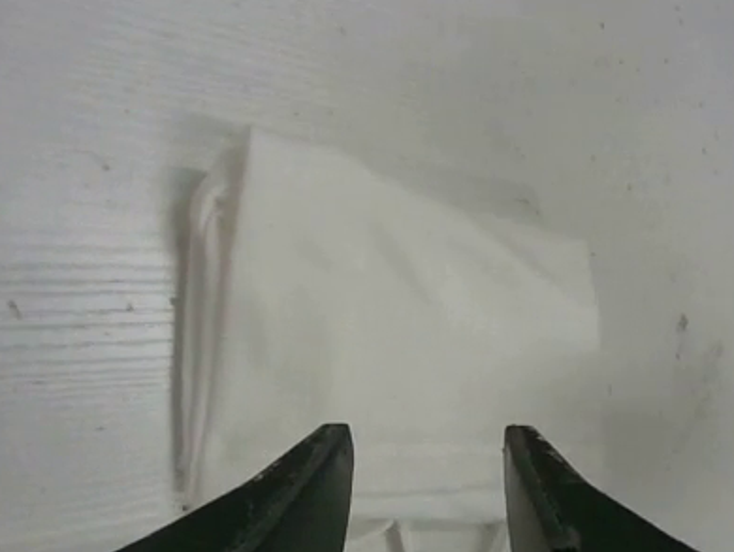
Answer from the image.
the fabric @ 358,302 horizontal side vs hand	left
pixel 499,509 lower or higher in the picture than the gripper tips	lower
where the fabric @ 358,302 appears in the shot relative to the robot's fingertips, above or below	above
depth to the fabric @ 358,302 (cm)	24
